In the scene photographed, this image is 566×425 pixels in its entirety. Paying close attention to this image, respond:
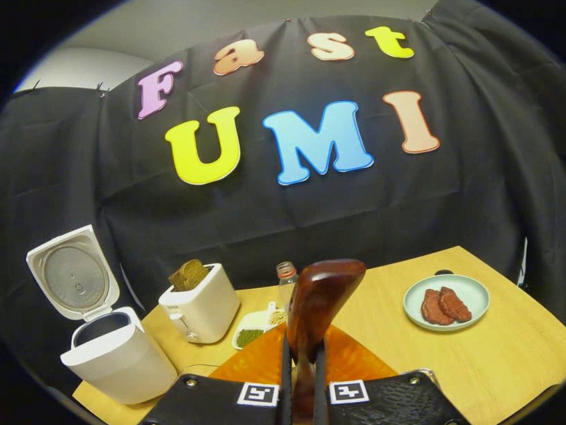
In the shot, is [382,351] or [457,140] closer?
[382,351]

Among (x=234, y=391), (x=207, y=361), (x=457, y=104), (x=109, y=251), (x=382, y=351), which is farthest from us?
(x=109, y=251)

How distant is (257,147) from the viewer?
776 millimetres

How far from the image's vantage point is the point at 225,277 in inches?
23.33

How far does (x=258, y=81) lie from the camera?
750 millimetres

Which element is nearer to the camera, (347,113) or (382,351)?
(382,351)

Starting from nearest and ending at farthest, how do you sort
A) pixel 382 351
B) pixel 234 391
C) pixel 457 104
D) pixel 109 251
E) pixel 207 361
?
pixel 234 391, pixel 382 351, pixel 207 361, pixel 457 104, pixel 109 251

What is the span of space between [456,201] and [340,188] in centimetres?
44.7

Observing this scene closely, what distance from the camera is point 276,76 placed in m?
0.736

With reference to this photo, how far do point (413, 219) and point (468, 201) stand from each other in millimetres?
248

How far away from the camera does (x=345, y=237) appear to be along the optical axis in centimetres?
75.3

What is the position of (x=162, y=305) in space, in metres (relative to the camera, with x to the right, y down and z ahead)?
(-0.286, 0.236, 0.426)

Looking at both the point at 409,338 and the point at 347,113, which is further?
the point at 347,113

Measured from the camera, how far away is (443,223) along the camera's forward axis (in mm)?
667

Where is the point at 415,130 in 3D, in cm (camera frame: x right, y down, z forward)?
(46.1, -34.3, 65.3)

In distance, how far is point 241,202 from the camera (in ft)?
2.649

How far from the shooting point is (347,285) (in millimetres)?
79

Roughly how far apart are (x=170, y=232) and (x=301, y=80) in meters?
0.865

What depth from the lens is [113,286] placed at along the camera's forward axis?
0.419 meters

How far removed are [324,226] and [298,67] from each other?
722 millimetres

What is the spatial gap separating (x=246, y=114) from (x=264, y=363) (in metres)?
0.861

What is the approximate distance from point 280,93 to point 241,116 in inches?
6.95

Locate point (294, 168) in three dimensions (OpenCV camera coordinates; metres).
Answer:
(0.039, -0.173, 0.760)
